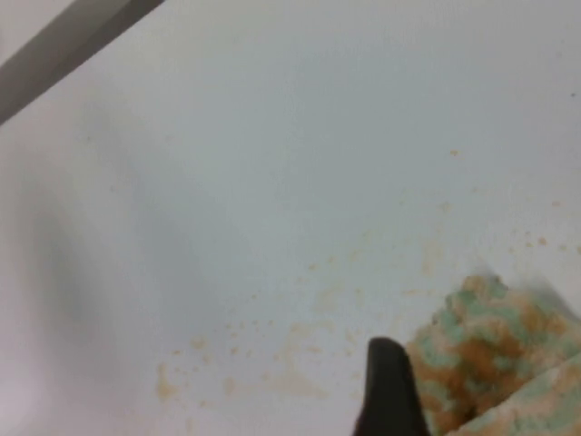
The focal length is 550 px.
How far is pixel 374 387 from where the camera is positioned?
0.297 feet

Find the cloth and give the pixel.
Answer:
(494, 349)

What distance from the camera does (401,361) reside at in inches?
3.99

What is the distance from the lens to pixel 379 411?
0.271 feet

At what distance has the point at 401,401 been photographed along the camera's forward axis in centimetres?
8.5

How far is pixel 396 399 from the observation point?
0.281 feet
